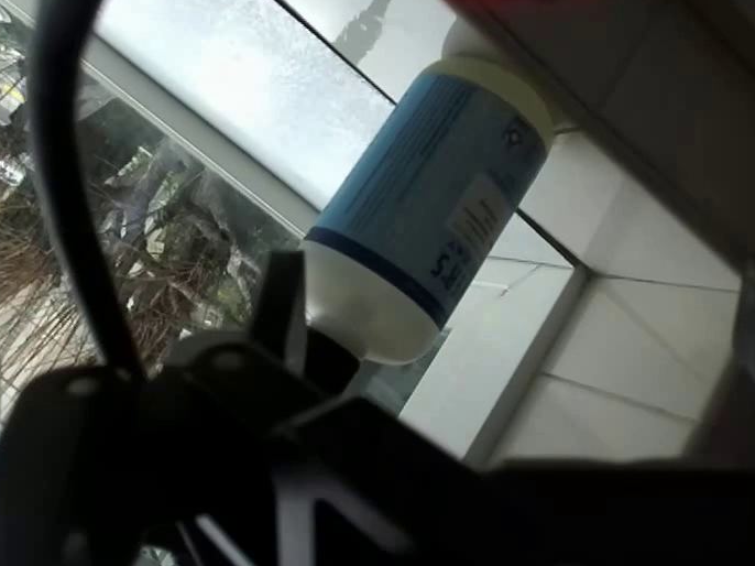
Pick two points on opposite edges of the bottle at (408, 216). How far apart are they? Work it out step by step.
Actual size ≈ 6.3 cm
Edge pixels: (348, 175), (479, 265)
Apparent size = √((479 - 348)² + (265 - 175)²) = 159 px
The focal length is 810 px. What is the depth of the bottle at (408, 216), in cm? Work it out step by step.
Distance = focal length · actual size / apparent size = 810 · 6.3 / 159 = 32.1 cm
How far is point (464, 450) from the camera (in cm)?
44.3
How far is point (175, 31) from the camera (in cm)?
53.1
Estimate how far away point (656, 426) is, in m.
0.369
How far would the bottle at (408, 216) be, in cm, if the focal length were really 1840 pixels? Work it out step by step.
Distance = focal length · actual size / apparent size = 1840 · 6.3 / 159 = 72.9 cm
